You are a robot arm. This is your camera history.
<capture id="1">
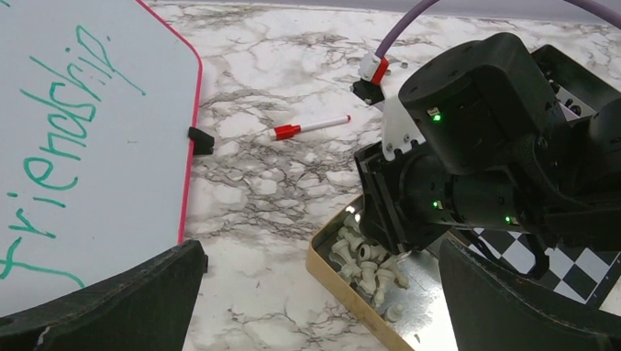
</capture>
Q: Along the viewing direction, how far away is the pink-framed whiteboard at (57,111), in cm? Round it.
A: about 33 cm
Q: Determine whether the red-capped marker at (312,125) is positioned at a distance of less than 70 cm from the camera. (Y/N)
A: Y
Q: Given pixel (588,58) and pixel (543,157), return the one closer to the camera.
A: pixel (543,157)
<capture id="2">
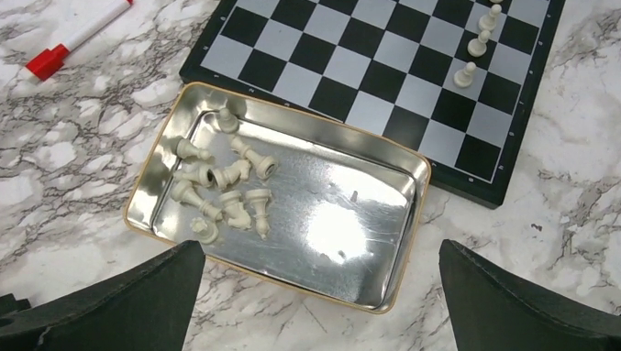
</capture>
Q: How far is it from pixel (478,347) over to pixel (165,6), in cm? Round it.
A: about 38 cm
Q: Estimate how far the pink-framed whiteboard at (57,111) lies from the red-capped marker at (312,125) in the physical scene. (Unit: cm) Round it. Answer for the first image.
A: about 28 cm
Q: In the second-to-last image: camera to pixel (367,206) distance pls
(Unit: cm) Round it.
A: about 38 cm
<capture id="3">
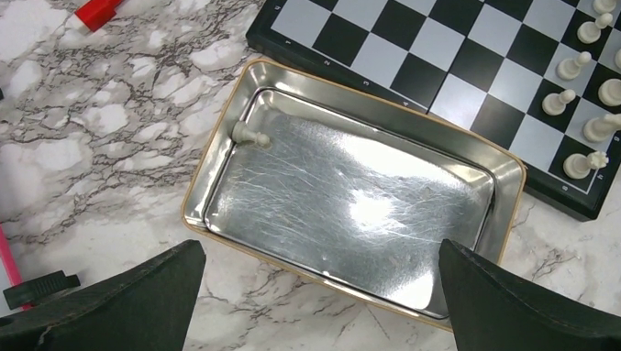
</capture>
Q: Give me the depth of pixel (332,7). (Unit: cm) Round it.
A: about 30 cm
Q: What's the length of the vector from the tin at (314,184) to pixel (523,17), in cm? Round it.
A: about 20 cm
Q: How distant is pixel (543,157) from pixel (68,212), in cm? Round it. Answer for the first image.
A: about 33 cm
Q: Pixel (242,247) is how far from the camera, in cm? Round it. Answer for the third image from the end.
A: about 42 cm
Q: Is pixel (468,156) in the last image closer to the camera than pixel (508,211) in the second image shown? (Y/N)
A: Y
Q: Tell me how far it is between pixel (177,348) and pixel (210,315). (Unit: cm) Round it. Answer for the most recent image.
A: about 16 cm
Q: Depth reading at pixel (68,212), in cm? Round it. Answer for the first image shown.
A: about 31 cm
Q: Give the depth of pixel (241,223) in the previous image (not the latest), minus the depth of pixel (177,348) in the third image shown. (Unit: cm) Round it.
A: 18 cm
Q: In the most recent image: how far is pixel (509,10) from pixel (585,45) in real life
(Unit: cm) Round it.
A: about 6 cm
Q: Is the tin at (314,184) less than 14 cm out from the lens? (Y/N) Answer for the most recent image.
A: N
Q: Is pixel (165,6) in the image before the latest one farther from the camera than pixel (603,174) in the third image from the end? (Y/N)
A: Y
